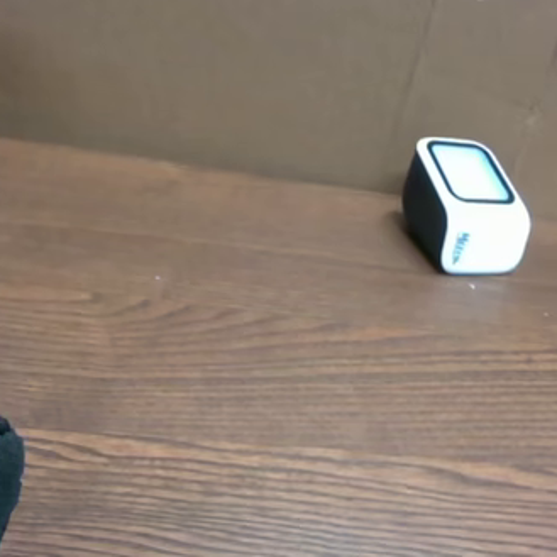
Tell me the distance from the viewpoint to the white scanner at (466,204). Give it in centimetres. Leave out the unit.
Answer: 48.8
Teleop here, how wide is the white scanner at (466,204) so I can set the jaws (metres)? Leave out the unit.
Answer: 0.117
